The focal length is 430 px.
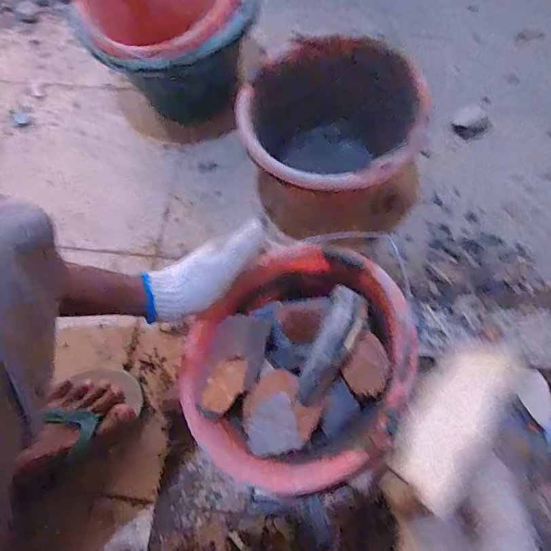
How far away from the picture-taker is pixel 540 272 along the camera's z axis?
62.0 cm

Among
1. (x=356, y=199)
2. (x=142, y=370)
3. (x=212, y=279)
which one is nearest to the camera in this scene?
(x=212, y=279)

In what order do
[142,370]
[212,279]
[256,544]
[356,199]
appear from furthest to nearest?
[356,199]
[142,370]
[256,544]
[212,279]

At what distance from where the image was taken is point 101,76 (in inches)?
31.49

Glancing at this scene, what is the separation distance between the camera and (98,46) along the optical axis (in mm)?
599

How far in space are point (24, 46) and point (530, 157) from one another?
3.108 feet

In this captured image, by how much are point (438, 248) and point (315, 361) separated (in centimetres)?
32.0

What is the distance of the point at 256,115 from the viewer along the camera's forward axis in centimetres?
64.5

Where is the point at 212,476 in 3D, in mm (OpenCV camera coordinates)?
(-82, 260, 556)

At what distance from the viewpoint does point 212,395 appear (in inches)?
18.13

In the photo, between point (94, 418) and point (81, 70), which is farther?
point (81, 70)

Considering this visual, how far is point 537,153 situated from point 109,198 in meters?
0.70

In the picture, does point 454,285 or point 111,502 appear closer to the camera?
point 111,502

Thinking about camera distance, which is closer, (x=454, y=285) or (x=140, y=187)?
(x=454, y=285)

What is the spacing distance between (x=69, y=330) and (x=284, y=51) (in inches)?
19.75

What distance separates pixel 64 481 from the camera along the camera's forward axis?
524mm

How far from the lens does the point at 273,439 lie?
0.45 metres

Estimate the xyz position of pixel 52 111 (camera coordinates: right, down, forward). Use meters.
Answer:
(-0.406, -0.298, 0.783)

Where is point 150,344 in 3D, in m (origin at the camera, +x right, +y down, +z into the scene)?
(-0.180, 0.099, 0.617)

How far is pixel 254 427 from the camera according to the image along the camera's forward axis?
0.46 m

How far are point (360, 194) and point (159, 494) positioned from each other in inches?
19.91

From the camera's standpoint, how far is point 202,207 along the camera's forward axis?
697mm

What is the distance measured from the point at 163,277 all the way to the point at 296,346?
0.17 m
